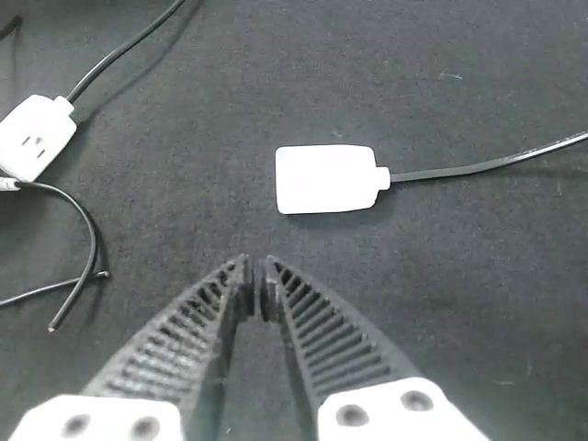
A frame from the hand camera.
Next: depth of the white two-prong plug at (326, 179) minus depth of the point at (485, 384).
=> Approx. 35 mm.
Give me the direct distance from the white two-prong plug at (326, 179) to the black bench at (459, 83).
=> Approx. 101 mm.
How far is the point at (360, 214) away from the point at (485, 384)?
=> Approx. 89 mm.
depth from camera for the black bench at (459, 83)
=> Approx. 231 mm.
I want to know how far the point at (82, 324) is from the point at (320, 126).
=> Approx. 162 mm.
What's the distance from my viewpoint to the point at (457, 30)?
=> Approx. 250 mm.
